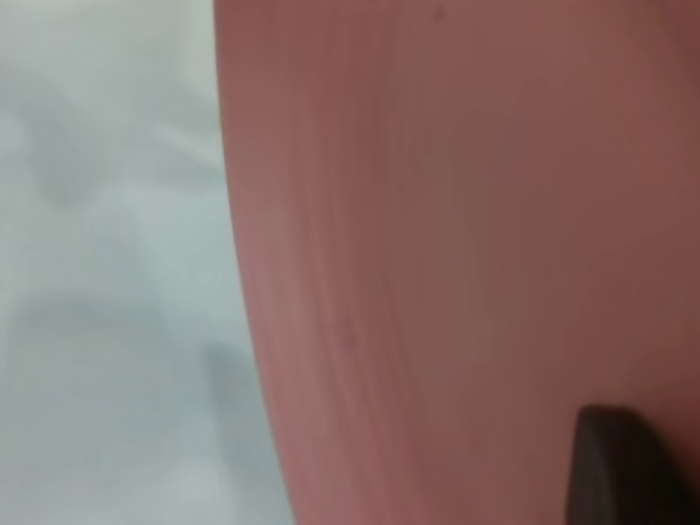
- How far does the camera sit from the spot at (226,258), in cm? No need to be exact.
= 42
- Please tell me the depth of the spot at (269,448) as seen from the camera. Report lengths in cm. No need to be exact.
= 38
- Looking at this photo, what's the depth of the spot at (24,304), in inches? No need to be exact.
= 15
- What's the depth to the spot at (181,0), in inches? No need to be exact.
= 19
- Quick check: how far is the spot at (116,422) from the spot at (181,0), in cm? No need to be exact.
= 25
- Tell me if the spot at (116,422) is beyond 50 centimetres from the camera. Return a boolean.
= false
